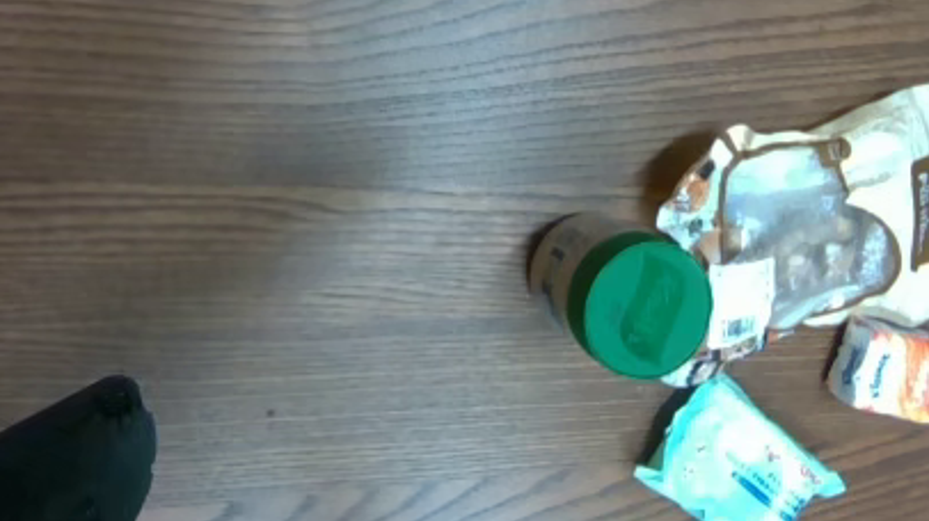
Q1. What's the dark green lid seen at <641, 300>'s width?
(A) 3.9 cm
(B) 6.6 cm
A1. B

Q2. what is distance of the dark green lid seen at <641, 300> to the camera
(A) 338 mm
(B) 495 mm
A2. A

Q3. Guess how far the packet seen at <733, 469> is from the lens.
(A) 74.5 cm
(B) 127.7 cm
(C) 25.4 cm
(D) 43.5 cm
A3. D

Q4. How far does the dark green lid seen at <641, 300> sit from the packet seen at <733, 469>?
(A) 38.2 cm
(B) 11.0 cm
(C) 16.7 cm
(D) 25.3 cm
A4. C

